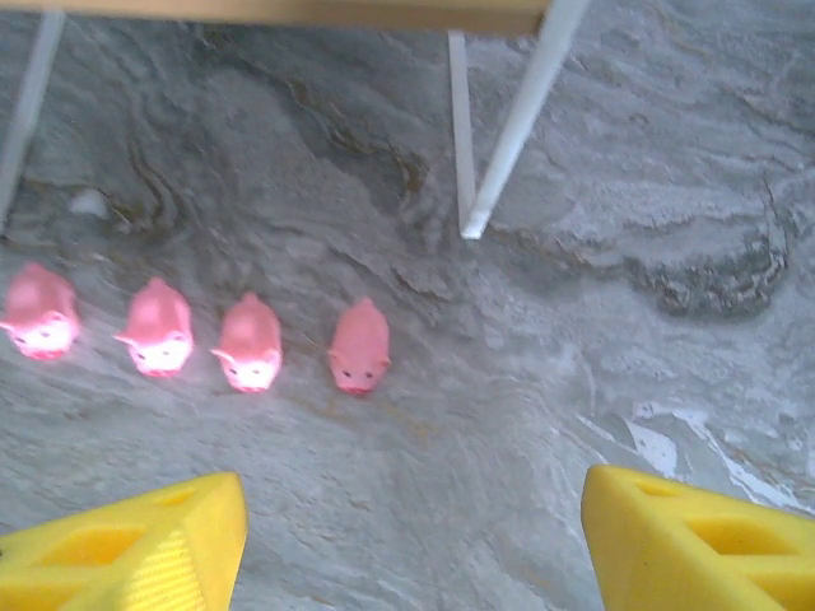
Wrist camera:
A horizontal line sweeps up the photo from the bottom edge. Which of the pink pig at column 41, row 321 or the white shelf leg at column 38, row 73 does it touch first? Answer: the pink pig
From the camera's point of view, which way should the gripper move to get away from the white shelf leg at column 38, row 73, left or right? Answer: right
